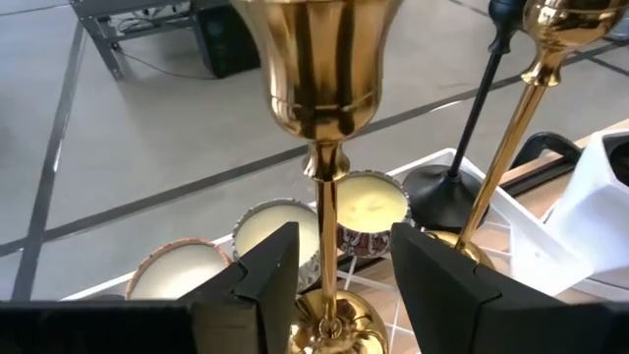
Does the gold stemmed holder near [566, 24] lie to the left of the claw here?
no

Should the gripper move right or left so that it ends up farther from the black holder near [442, 188]?
left

Relative to the photo, should the black holder near [442, 188] be pushed down or up so it arrives at the gold stemmed holder near [566, 24]?
up

Does sliding the gold stemmed holder near [566, 24] across to the black holder near [442, 188] bring it closer to the camera or take it farther from the camera?
farther

